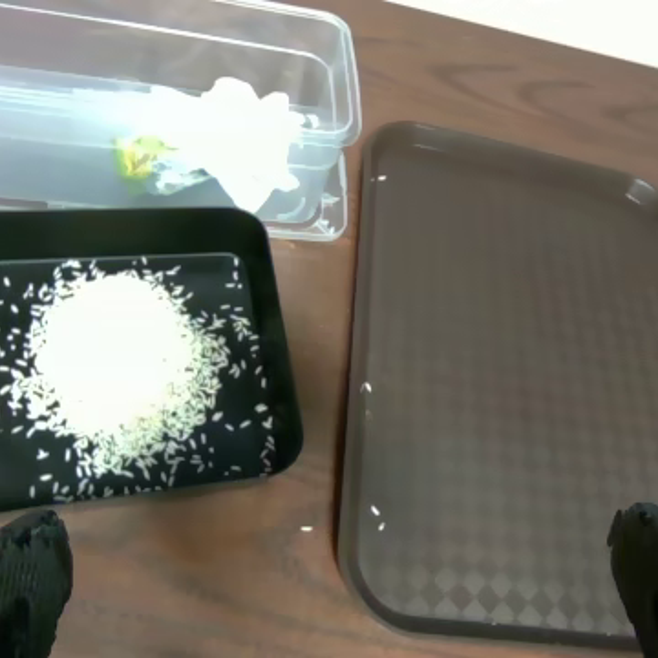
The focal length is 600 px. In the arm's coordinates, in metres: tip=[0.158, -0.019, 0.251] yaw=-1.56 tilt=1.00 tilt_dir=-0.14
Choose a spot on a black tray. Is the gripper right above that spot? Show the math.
Black tray: at (541, 408)
Going straight down, the gripper lands at: (218, 633)
Gap right in the image ≈ 0.212 m
Gap up in the image ≈ 0.148 m
Image right, in the arm's axes = (cos(yaw), sin(yaw)) = (cos(-1.56), sin(-1.56)) = (0.011, -1.000)
Image up, in the arm's axes = (-sin(yaw), cos(yaw)) = (1.000, 0.011)
Move = gap right · image right + gap up · image up = 0.212 · (0.011, -1.000) + 0.148 · (1.000, 0.011) = (0.150, -0.210) m
New position = tip + move = (0.158, -0.019) + (0.150, -0.210) = (0.308, -0.229) m
Length of the move = √(0.150² + (-0.210)²) = 0.258 m
Lined up (within 0.02 m)? 0.258 ≥ 0.02, so no
